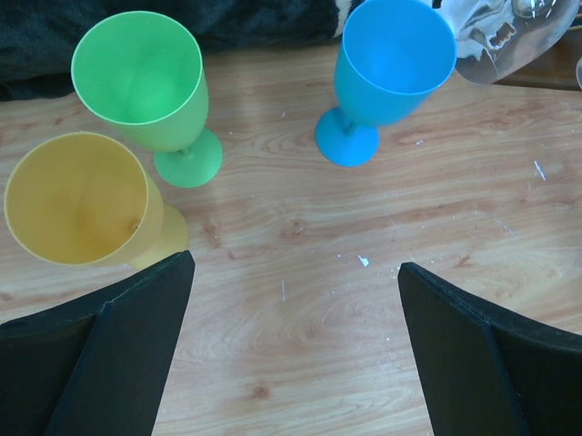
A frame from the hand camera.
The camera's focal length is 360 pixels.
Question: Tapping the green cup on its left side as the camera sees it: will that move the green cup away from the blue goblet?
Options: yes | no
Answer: no

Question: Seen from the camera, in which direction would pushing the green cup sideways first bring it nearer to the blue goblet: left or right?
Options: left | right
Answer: right

